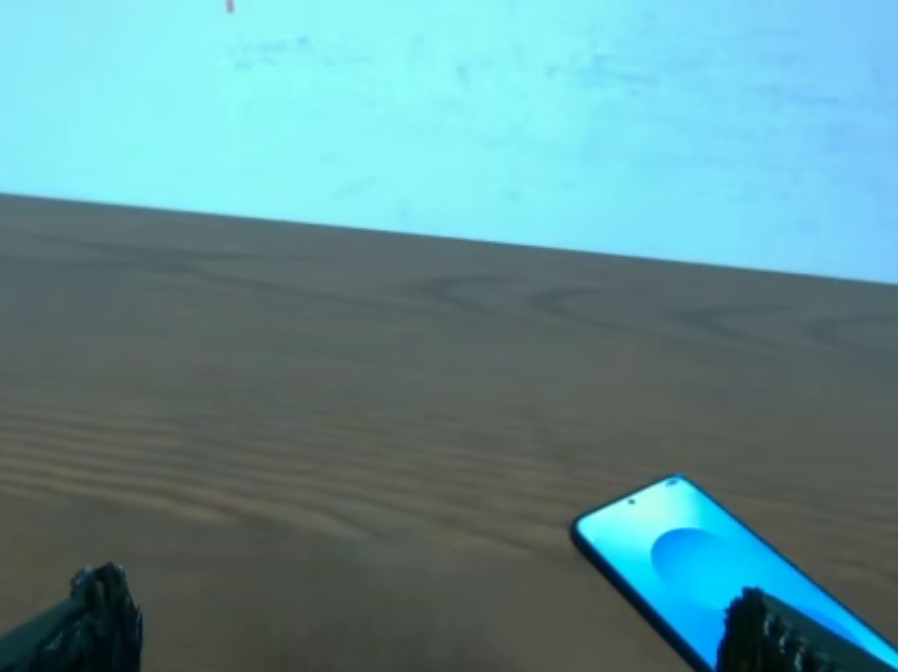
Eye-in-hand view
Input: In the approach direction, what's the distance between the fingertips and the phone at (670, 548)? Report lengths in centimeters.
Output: Ignoring sideways offset, the phone at (670, 548) is ahead of the fingertips along the gripper's axis by 17.8 centimeters.
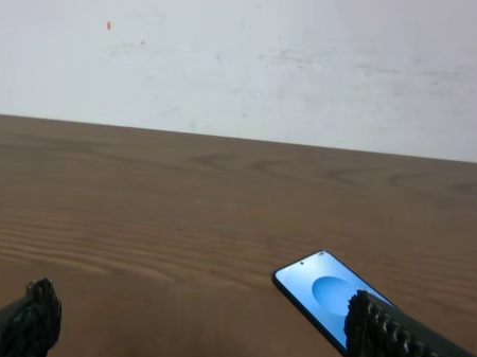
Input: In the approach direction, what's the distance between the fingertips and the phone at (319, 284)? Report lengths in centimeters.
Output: Ignoring sideways offset, the phone at (319, 284) is ahead of the fingertips along the gripper's axis by 17.6 centimeters.
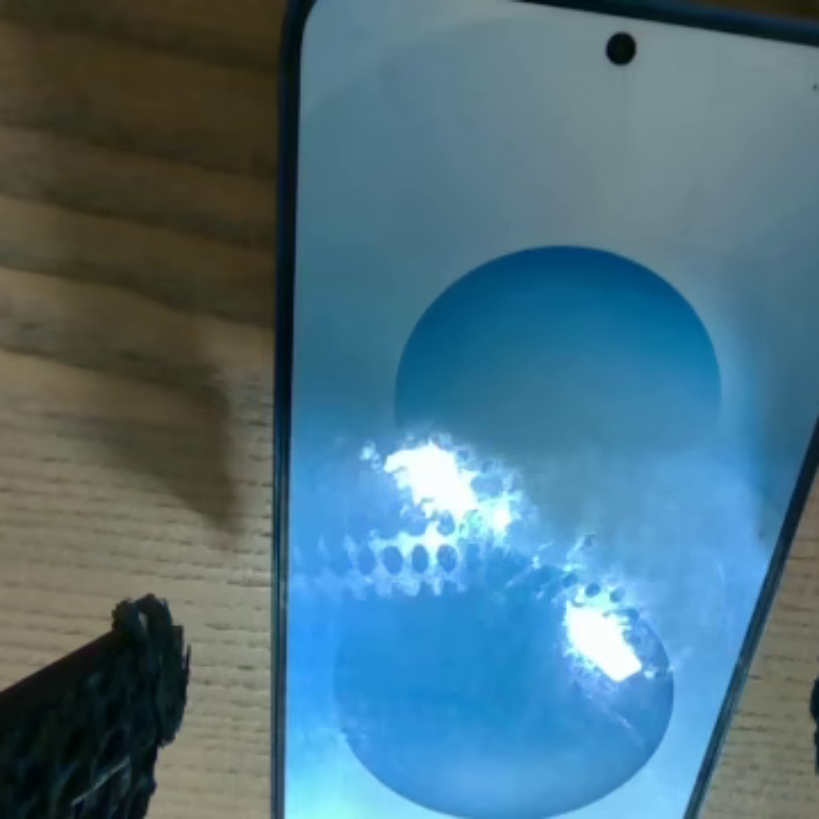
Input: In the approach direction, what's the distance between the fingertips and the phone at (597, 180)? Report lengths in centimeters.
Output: Ignoring sideways offset, the phone at (597, 180) is ahead of the fingertips along the gripper's axis by 2.4 centimeters.
